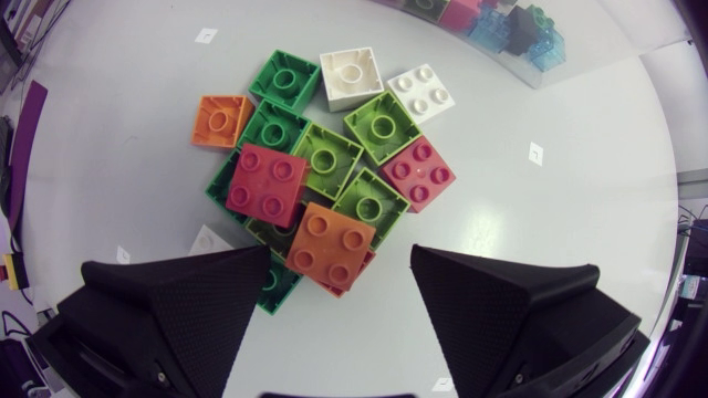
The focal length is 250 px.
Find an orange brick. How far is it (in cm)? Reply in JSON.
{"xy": [330, 245], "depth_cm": 10.5}
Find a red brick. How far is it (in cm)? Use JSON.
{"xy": [266, 184], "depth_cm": 10.7}
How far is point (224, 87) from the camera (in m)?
0.154
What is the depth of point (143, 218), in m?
0.147
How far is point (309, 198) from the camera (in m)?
0.141
